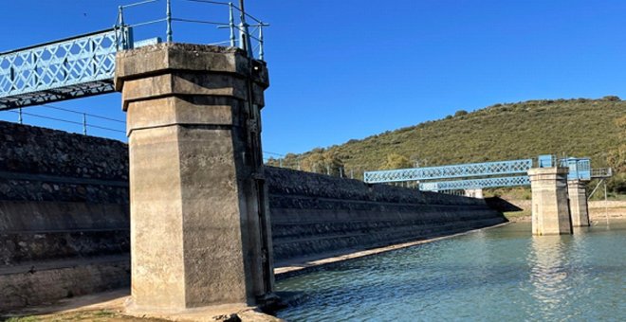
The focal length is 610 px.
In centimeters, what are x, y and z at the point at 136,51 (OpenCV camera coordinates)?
(-284, -176, 980)

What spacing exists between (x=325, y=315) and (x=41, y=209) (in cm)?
725

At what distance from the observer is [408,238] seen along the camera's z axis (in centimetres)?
4366

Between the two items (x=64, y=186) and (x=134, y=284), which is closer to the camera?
(x=134, y=284)

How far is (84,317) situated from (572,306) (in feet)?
31.1

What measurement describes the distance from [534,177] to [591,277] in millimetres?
25877

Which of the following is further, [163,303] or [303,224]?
[303,224]

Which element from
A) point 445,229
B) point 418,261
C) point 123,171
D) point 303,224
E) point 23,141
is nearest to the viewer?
point 23,141

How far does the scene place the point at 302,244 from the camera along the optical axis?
26.4 meters

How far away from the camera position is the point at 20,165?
14523 mm

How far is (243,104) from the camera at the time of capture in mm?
10492

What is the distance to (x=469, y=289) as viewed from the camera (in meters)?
15.3

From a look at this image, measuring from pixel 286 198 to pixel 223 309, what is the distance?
21152 millimetres

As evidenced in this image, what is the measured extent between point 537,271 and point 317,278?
6971mm

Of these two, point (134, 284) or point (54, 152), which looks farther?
point (54, 152)

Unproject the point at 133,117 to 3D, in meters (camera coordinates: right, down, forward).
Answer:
(-2.93, -0.70, 9.98)

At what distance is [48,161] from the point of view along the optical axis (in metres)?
15.5

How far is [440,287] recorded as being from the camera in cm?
1583

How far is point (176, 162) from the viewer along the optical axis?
376 inches

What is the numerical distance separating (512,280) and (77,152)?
1254cm

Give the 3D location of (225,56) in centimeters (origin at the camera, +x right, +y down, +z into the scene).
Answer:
(-144, -172, 1005)

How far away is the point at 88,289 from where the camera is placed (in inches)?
534

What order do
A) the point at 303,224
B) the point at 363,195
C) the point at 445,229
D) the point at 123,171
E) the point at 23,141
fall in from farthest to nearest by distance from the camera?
the point at 445,229 > the point at 363,195 > the point at 303,224 > the point at 123,171 > the point at 23,141
